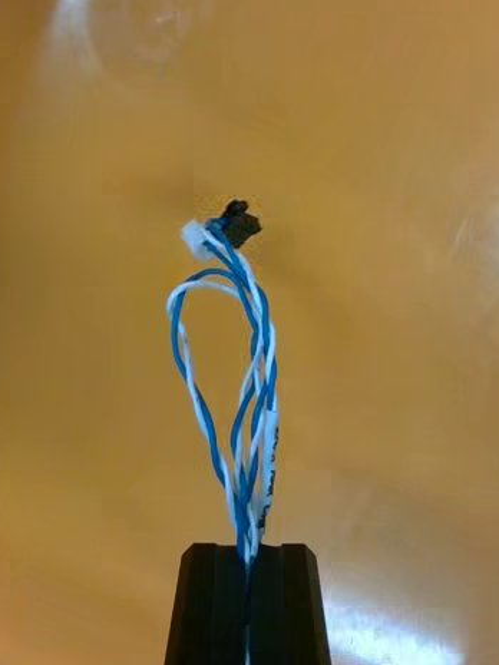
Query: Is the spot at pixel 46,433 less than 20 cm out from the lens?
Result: yes
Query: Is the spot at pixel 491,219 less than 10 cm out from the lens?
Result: no
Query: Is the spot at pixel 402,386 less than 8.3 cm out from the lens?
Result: no
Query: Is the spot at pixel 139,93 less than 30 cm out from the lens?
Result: yes
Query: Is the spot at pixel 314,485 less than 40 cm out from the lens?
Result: yes
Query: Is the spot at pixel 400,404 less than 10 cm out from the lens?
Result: no
